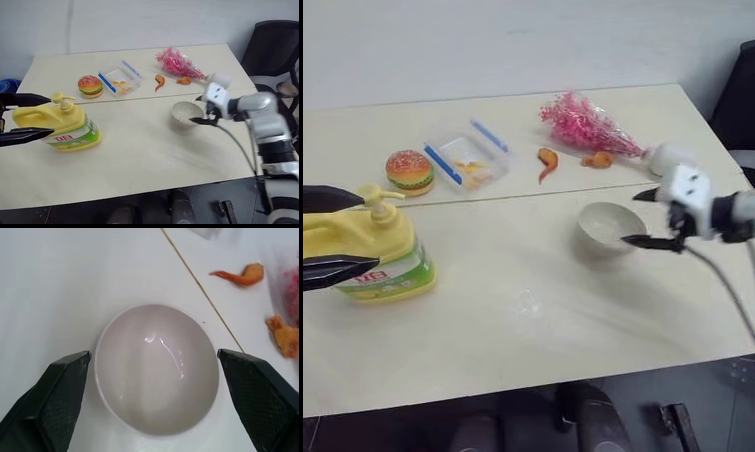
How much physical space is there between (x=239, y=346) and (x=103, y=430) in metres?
0.216

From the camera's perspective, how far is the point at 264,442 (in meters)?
0.067

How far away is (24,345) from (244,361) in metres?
0.207

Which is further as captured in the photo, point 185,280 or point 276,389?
point 185,280

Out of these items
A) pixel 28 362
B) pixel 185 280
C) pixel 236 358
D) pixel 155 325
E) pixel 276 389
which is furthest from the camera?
pixel 185 280

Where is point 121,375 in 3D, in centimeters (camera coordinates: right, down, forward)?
(-2.9, 4.0, 20.8)

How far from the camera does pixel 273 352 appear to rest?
0.286 metres

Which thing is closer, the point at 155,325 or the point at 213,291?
the point at 155,325

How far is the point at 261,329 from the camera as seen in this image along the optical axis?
297mm

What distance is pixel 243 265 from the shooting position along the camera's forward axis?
1.112 ft

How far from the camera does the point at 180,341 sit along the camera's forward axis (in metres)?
0.237

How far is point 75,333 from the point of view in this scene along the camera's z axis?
0.697 ft

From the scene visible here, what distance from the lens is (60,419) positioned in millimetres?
67

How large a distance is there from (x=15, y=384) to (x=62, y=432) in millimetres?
146

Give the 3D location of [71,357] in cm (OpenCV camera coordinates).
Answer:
(-3.6, 0.9, 8.9)

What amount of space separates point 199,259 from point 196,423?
0.263m

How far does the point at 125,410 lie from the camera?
194 mm

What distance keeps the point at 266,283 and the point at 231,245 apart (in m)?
0.099

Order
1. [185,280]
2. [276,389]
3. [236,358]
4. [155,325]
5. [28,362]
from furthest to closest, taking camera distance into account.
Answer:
[185,280] > [155,325] > [28,362] > [236,358] > [276,389]

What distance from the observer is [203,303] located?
282 mm

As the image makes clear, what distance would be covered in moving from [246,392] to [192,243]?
1.038 ft

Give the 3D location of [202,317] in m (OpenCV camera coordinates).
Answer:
(0.081, -0.033, 0.269)

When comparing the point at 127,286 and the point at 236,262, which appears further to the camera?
the point at 236,262
